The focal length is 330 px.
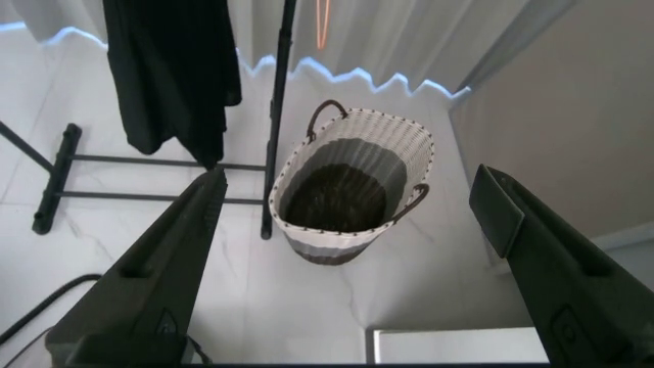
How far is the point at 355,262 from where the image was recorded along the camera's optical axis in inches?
47.18

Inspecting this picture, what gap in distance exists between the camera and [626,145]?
2.985ft

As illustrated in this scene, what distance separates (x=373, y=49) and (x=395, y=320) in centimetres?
109.0

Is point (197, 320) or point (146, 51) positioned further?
point (197, 320)

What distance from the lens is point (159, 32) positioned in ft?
1.608

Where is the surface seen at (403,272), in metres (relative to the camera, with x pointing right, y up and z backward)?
(0.303, -0.335, -1.222)

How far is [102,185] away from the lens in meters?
1.130

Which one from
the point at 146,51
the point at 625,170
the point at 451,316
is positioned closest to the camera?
the point at 146,51

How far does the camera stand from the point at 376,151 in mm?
1105

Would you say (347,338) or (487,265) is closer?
(347,338)

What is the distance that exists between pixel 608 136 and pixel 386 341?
900 millimetres

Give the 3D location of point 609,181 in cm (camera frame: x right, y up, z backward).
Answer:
(84.5, 0.2, -94.4)

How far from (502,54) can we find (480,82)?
0.469 feet

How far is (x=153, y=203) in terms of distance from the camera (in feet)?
3.737

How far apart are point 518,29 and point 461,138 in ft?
1.618

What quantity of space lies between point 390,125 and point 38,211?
3.706 feet

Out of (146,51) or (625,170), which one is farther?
(625,170)

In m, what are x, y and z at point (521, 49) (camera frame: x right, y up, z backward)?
(0.796, 0.527, -1.290)

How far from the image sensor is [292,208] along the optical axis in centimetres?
114.2

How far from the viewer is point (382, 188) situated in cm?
119.1

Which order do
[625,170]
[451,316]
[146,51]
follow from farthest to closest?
[451,316], [625,170], [146,51]

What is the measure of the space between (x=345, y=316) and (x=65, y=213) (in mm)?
989

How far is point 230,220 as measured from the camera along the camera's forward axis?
1.169 meters
